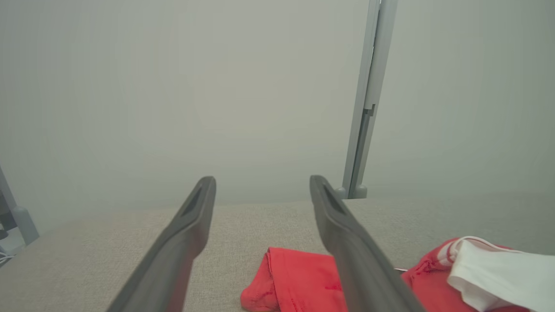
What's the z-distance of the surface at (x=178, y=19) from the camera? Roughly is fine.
About 53 cm
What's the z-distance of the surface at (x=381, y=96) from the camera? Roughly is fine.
About 69 cm
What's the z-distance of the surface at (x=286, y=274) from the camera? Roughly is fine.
About 25 cm
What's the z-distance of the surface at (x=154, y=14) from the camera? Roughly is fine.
About 52 cm
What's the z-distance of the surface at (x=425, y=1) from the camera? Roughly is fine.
About 61 cm
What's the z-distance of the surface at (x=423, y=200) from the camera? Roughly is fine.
About 47 cm
